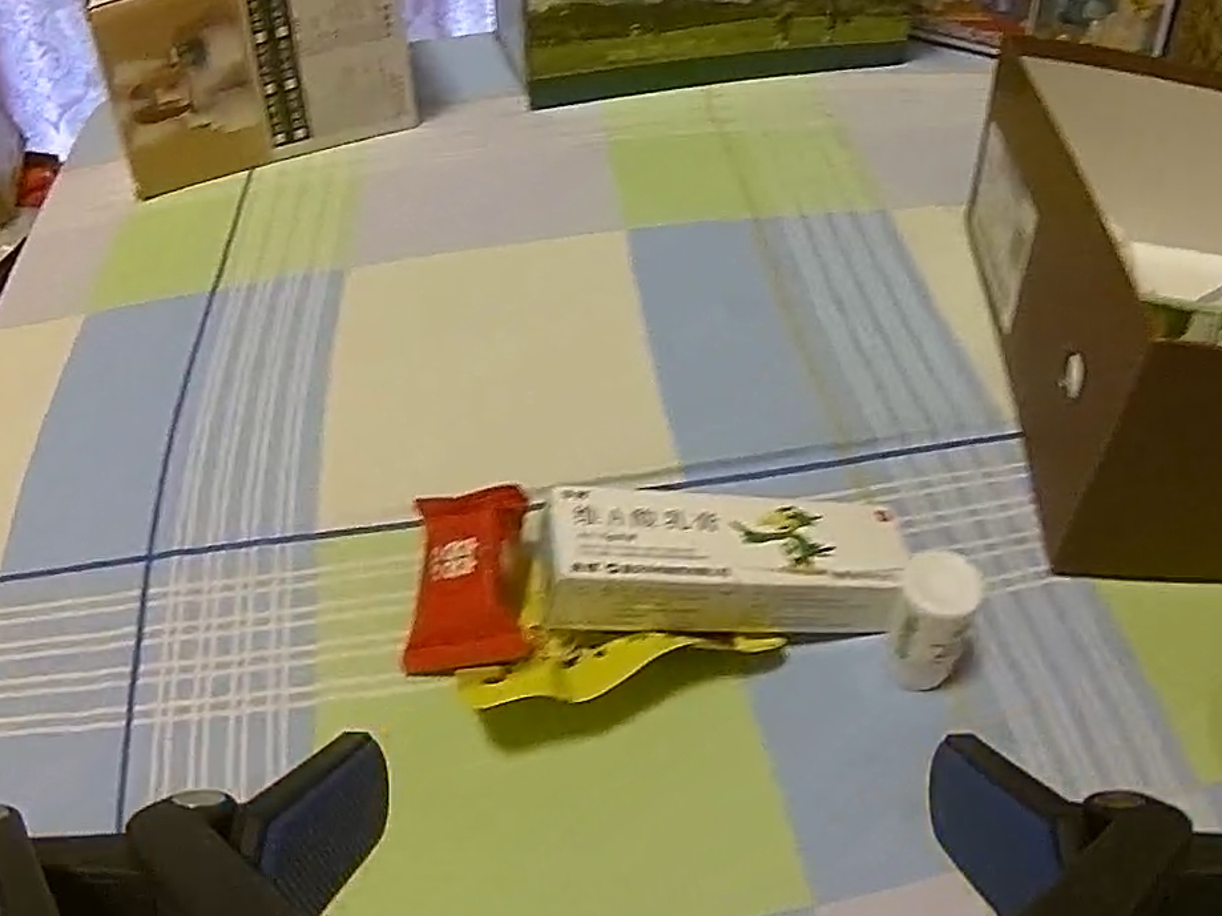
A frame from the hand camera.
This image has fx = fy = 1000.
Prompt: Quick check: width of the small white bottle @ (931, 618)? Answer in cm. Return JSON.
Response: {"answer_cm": 2.7}

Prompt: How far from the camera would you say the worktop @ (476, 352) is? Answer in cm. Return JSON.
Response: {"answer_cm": 44.1}

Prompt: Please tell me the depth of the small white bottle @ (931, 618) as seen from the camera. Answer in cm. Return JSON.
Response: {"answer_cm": 30.1}

